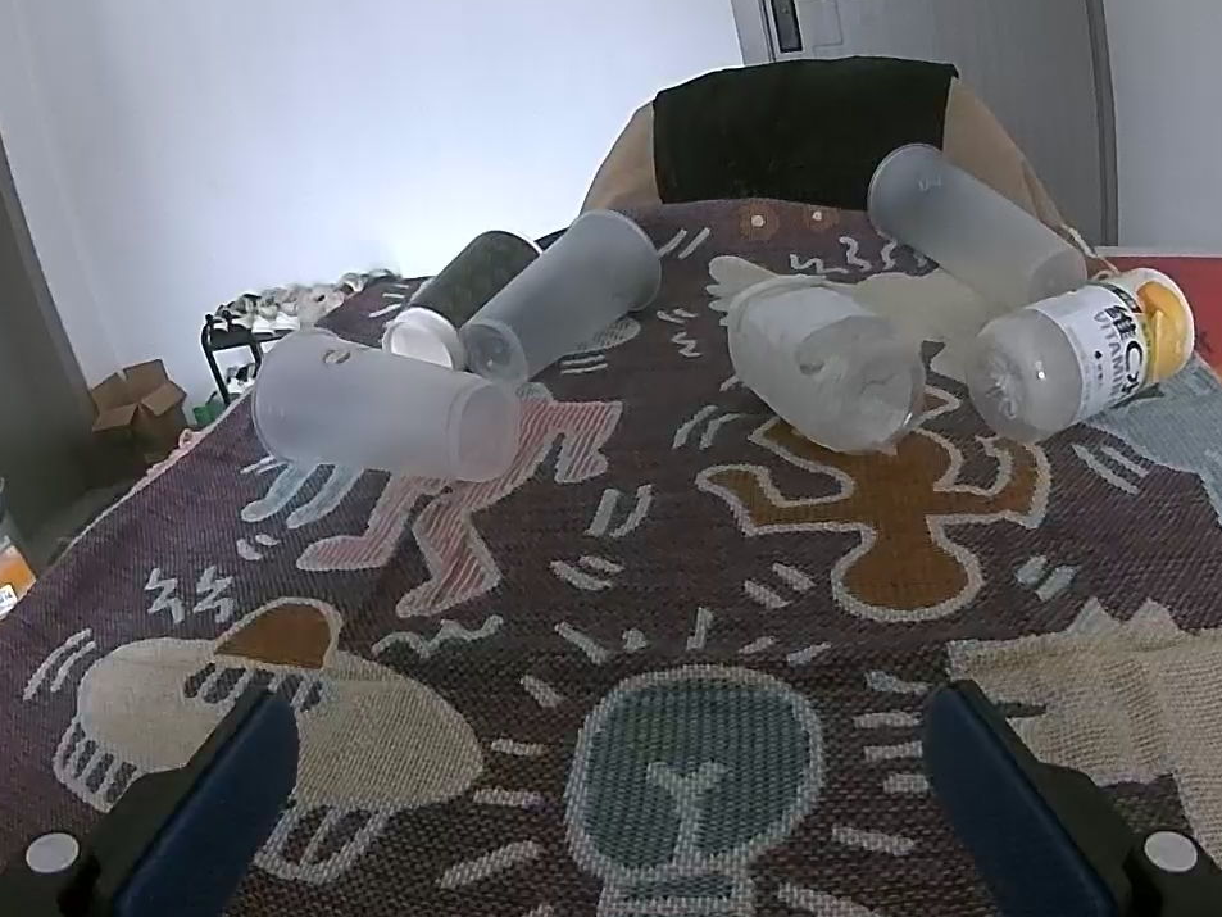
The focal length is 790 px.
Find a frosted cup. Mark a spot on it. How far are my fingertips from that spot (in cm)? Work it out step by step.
Where the fingertips would meet: pixel (611, 678), depth: about 12.9 cm
Frosted cup: pixel (602, 268), depth: about 56.4 cm
Forward = object depth - fingertip depth = 56.4 - 12.9 = 43.5 cm
Right of the fingertips: about -0.3 cm
Down from the fingertips: about -17.7 cm
Straight-line distance = sqrt(forward^2 + right^2 + down^2) = sqrt(43.5^2 + (-0.3)^2 + (-17.7)^2) = 47.0 cm
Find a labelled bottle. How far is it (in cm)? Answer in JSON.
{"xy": [1057, 362], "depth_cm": 31.5}
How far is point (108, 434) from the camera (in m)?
2.453
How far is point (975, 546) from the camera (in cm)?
29.1
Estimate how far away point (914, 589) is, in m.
0.279
